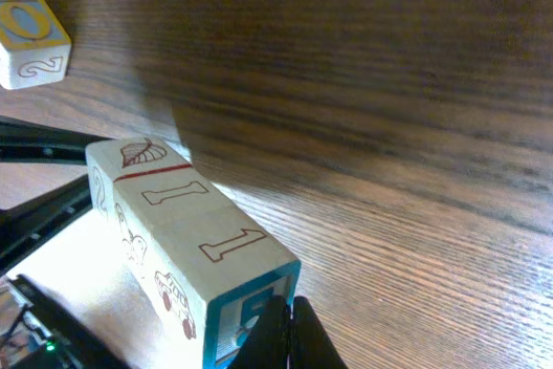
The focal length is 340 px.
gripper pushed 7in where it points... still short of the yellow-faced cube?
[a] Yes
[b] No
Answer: [b] No
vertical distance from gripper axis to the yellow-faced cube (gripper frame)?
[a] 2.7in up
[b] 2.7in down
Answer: [a] 2.7in up
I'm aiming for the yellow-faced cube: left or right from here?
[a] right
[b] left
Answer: [b] left
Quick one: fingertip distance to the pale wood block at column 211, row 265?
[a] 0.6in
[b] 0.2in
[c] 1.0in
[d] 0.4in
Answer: [c] 1.0in
